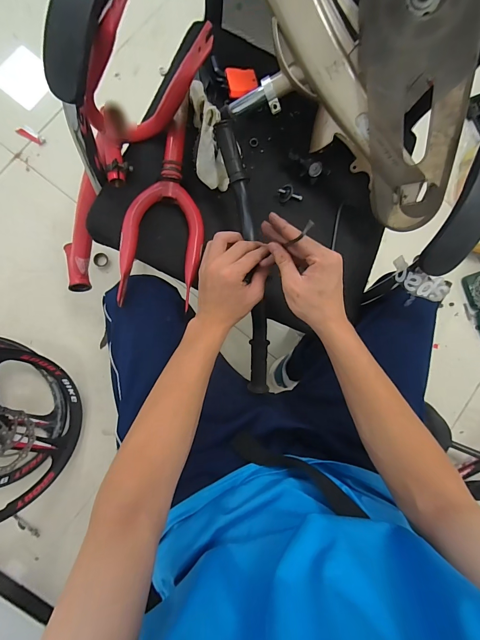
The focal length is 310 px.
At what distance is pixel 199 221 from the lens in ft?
1.619

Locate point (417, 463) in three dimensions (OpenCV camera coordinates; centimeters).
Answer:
(18.4, 14.9, 32.4)

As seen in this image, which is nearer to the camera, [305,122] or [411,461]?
[411,461]

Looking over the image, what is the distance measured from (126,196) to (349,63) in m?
0.374

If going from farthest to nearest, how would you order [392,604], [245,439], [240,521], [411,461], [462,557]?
1. [245,439]
2. [240,521]
3. [411,461]
4. [462,557]
5. [392,604]

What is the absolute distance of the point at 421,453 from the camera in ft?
1.064

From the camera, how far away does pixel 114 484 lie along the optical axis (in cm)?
29.3

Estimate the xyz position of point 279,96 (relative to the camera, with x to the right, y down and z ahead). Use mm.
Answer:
(58, -332, 463)

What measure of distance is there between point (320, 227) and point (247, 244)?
0.192m

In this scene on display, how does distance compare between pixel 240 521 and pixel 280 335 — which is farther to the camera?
pixel 280 335

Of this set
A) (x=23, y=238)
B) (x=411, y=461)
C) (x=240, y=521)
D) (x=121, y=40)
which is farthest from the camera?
(x=121, y=40)

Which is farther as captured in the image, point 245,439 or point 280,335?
point 280,335

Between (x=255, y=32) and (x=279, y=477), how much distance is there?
2.486 ft

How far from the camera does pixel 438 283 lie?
0.419 meters

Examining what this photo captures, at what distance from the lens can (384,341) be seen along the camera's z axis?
20.63 inches

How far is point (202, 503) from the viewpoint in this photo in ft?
1.360

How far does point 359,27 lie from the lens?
39.8 cm

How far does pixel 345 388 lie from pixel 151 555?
0.858ft

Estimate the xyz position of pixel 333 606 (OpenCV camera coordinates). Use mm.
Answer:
(70, 214, 234)

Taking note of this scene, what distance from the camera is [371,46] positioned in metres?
0.390

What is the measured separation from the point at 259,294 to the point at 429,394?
94.7cm

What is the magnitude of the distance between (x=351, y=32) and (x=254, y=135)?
19.0cm

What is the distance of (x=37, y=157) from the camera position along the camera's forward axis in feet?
3.095
